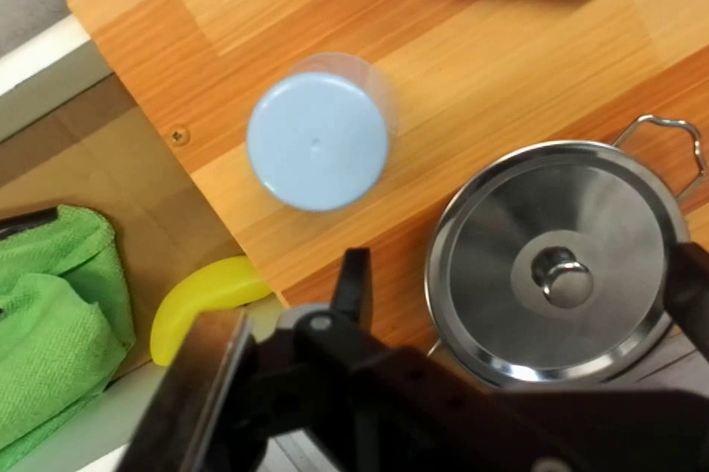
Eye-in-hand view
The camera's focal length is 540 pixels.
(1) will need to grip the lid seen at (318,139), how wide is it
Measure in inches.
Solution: 1.5 in
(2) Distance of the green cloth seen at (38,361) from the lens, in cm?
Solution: 29.2 cm
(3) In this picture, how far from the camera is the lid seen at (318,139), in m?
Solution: 0.154 m
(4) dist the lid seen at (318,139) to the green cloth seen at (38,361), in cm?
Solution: 24.7 cm
